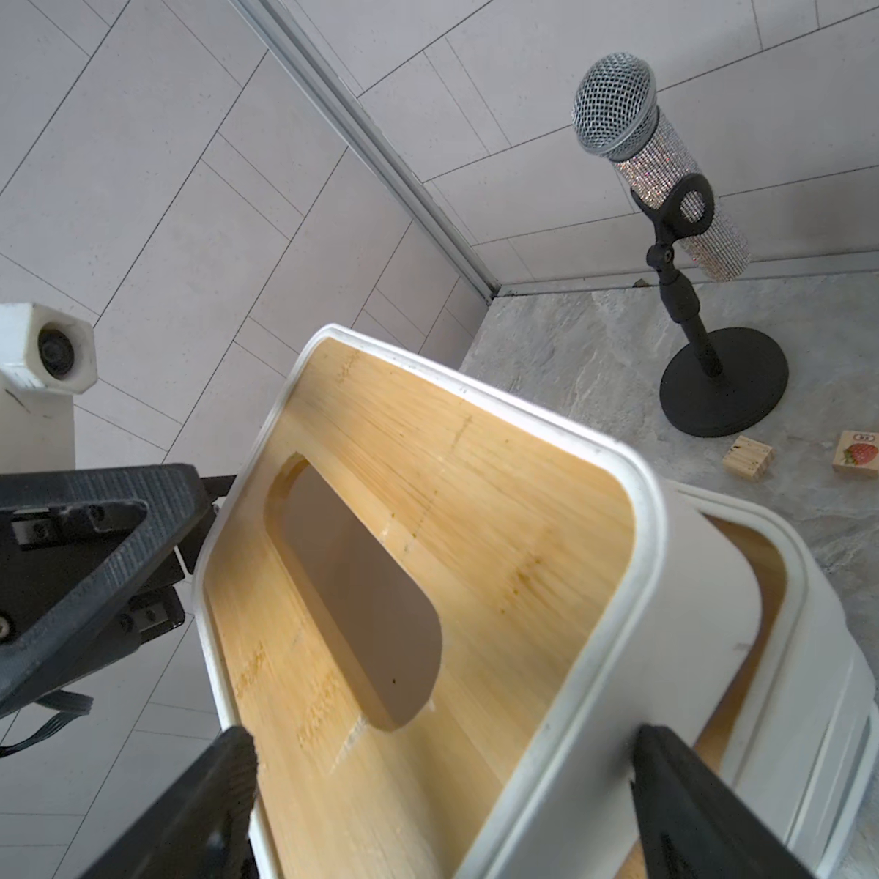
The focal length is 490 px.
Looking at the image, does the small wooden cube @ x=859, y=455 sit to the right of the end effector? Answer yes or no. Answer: Yes.
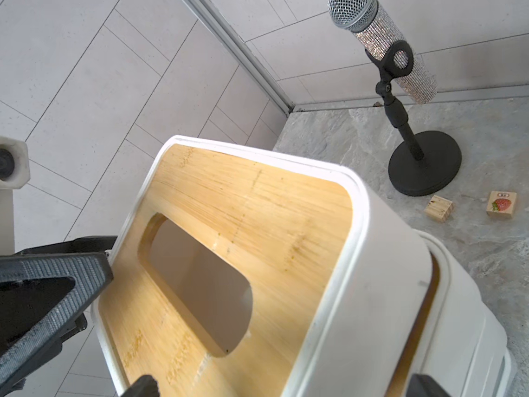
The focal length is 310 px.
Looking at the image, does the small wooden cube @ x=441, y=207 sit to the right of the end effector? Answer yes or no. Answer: Yes.
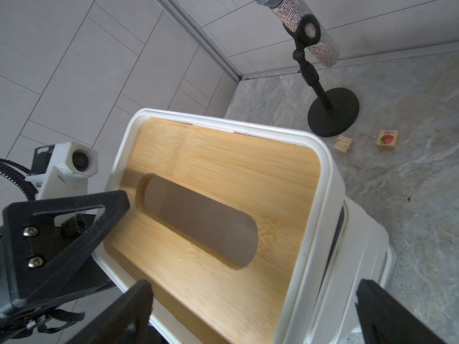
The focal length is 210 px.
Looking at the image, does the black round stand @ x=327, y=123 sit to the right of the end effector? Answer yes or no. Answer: Yes.
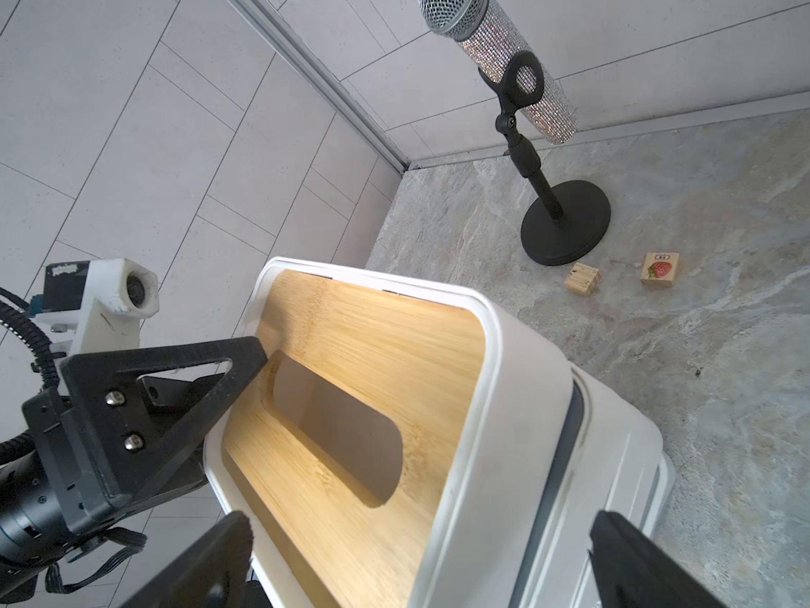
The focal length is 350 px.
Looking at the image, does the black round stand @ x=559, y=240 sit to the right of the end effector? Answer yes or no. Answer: Yes.
